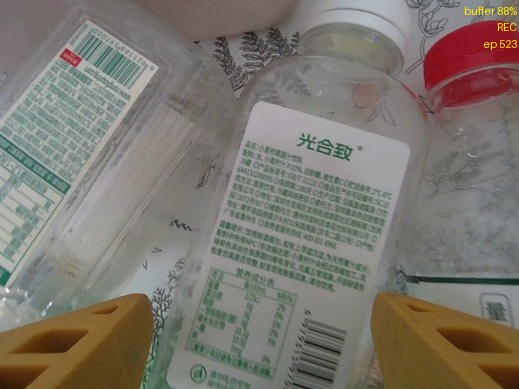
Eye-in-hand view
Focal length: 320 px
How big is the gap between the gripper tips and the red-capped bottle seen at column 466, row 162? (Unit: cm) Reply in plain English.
Straight-line range from the fingertips to the red-capped bottle seen at column 466, row 162: 11.4 cm.

